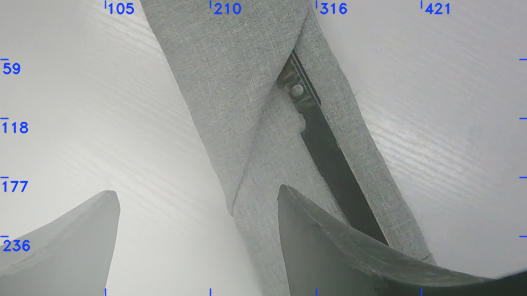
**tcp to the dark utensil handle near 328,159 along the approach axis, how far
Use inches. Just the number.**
2.1

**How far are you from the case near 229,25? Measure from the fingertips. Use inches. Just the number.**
4.4

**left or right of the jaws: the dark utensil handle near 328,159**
right

